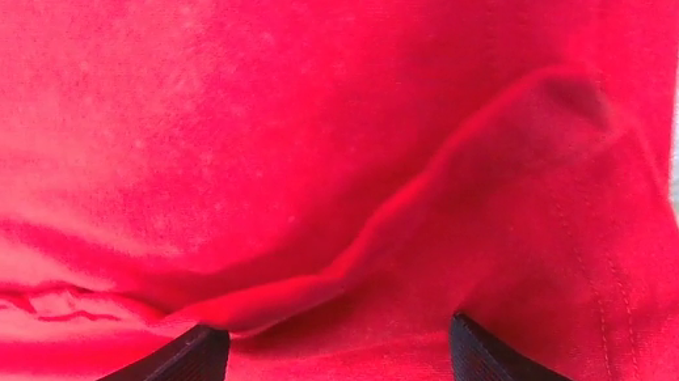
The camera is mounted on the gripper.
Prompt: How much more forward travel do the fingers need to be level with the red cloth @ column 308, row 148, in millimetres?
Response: Around 18 millimetres.

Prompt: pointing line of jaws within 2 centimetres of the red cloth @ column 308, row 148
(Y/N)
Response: N.

